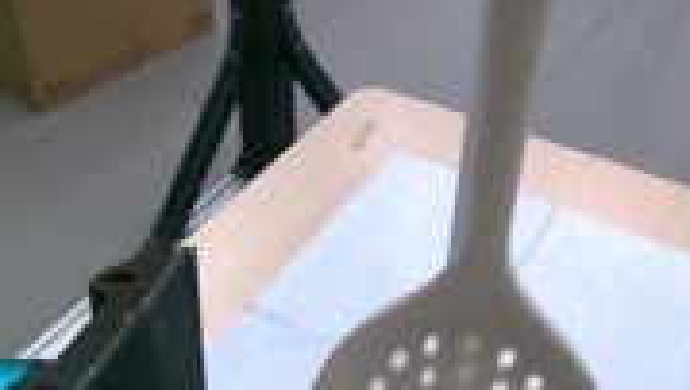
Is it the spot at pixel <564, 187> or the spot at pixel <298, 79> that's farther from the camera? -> spot at pixel <298, 79>
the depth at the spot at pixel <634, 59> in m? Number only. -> 2.06
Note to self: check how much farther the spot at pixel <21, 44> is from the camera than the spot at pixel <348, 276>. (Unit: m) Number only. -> 1.21
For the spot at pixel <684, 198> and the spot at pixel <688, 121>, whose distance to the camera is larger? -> spot at pixel <688, 121>
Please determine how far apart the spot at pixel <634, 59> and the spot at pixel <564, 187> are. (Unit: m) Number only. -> 1.56
